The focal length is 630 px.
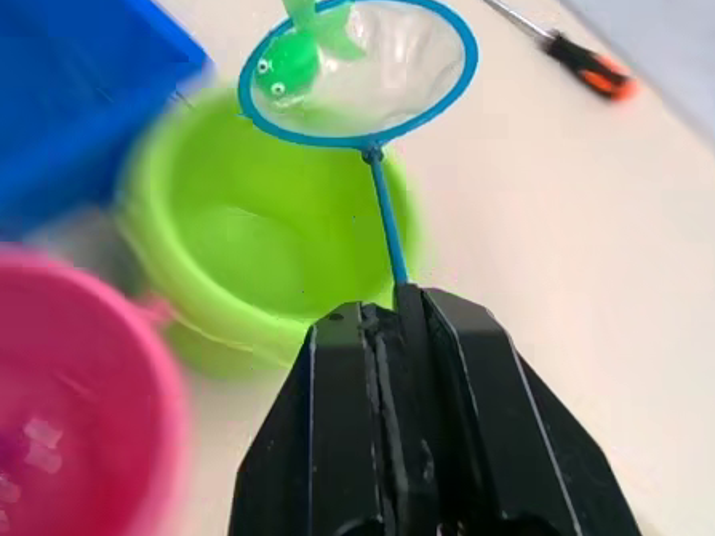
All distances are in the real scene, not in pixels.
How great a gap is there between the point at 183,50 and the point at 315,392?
0.242 m

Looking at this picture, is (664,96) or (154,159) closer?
(154,159)

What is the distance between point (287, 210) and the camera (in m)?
0.303

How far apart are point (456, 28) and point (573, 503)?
0.552ft

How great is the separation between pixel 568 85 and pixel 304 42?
0.387 metres

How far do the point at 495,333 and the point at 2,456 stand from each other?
0.210 meters

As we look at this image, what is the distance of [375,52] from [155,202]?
0.300 ft

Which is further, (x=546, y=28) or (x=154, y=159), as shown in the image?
(x=546, y=28)

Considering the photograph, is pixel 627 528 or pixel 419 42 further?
pixel 419 42

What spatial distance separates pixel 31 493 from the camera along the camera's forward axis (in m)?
0.218

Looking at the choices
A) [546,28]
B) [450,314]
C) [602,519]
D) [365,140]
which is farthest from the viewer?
[546,28]

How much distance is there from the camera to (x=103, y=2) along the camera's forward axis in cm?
28.8

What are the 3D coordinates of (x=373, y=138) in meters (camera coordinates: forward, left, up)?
(0.181, -0.005, 0.038)

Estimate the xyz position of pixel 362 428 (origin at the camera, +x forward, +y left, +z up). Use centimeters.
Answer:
(6.3, 0.0, -1.6)

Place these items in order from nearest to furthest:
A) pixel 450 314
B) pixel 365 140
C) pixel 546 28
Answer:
pixel 450 314 < pixel 365 140 < pixel 546 28

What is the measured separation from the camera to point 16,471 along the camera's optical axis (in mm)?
219

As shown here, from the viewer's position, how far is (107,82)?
0.310 metres

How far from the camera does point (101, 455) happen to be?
0.735 ft

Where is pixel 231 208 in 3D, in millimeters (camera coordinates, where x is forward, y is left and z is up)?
(296, 60, 28)

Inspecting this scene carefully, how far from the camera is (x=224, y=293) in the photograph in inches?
8.53

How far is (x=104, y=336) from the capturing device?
0.684 ft

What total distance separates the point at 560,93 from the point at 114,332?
1.404 ft

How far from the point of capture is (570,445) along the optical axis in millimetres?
63
